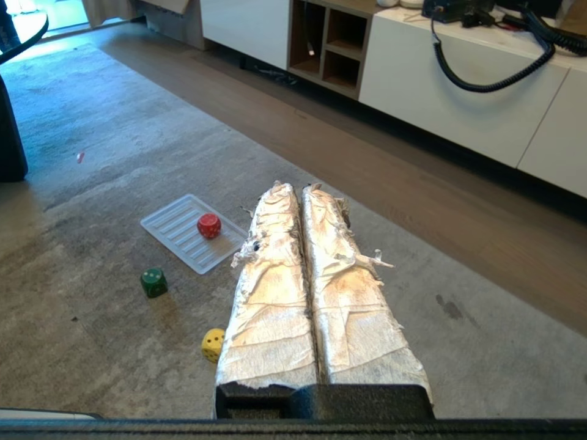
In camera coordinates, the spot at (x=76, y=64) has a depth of 186.8cm.
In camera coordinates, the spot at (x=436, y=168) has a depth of 138.8cm.
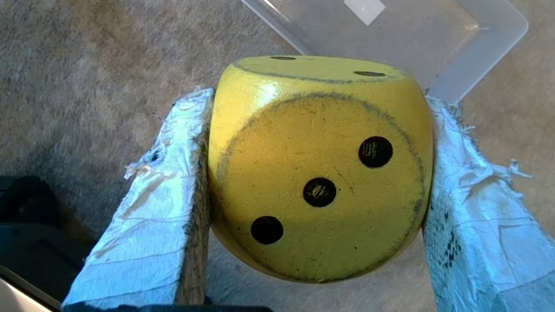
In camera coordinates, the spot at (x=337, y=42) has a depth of 49.6cm.
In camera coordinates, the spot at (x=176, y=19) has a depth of 49.5cm.
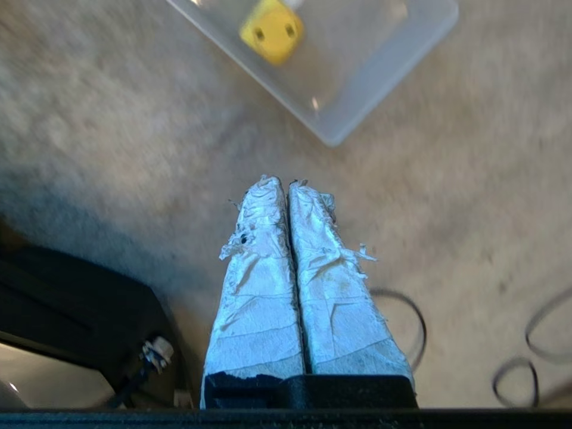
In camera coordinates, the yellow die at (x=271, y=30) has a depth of 37.5cm.
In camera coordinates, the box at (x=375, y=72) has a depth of 43.2cm.
